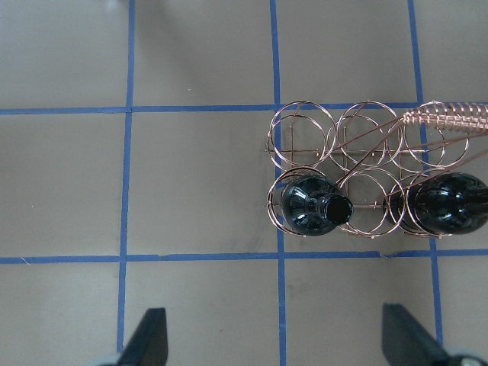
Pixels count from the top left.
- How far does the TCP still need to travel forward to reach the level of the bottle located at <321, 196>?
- 17.6 cm
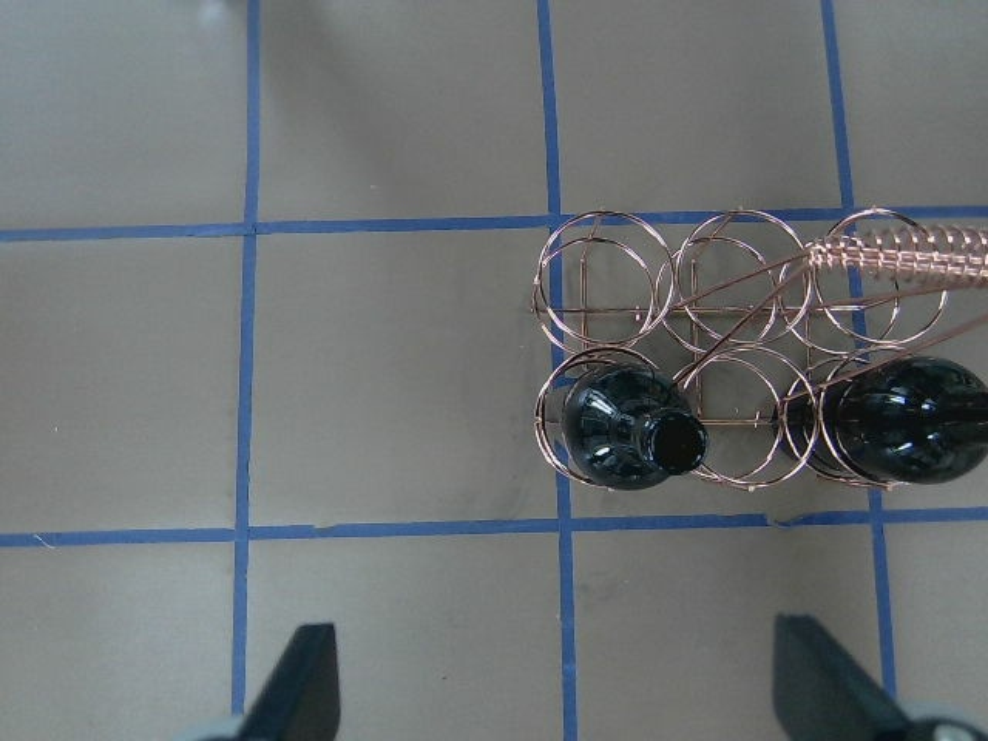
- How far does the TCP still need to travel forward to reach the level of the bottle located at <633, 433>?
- 17.3 cm
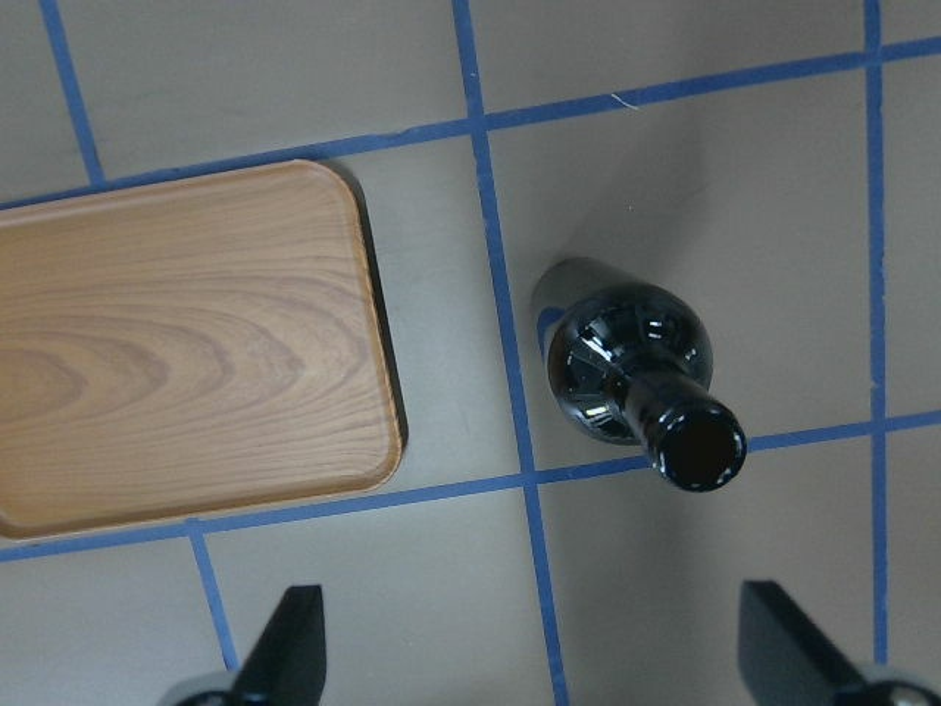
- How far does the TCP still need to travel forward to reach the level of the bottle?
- 12.2 cm
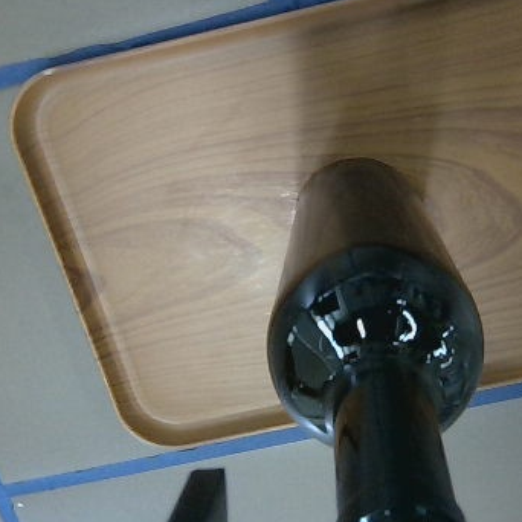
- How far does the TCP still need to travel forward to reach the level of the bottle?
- 5.3 cm
